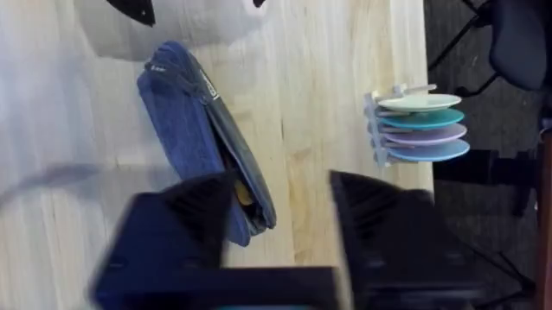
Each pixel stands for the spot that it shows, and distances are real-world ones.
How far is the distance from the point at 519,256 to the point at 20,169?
130.01 inches

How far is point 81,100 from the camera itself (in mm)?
335

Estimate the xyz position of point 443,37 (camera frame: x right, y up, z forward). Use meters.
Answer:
(1.087, 0.766, 2.030)

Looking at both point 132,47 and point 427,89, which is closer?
point 132,47

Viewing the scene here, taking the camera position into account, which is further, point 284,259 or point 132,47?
point 284,259

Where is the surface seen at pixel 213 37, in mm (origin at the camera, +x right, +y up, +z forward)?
(-79, 148, 397)

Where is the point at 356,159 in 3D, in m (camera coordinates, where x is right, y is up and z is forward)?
(0.131, -0.007, 0.513)

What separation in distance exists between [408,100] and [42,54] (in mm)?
448

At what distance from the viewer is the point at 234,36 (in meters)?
0.409

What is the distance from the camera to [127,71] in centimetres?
35.4

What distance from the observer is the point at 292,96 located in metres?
0.453

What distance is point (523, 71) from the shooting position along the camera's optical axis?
1598 millimetres

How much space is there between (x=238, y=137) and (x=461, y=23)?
7.718 ft

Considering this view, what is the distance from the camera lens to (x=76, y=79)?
33.3cm

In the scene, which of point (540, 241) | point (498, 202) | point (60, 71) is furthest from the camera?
point (498, 202)

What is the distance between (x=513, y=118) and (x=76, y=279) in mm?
3023

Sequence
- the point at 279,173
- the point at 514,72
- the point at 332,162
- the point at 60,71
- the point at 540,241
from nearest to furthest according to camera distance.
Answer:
the point at 60,71, the point at 279,173, the point at 332,162, the point at 540,241, the point at 514,72

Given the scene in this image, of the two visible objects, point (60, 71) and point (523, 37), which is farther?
point (523, 37)

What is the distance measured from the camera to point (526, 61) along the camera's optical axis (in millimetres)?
1604

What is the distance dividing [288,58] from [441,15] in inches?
79.95

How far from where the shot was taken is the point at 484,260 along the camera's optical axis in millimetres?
2325

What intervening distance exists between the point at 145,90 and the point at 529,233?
3.341 metres

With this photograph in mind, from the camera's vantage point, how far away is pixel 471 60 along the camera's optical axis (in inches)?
86.35
